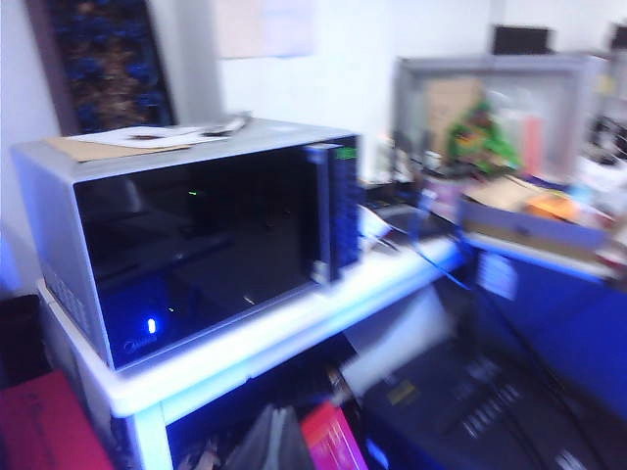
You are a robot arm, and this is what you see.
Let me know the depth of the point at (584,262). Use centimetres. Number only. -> 84.5
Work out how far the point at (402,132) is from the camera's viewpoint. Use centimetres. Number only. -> 161.0
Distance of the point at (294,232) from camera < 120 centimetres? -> Yes.
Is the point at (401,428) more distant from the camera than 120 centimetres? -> No.
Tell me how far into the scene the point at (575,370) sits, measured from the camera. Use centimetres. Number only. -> 86.4
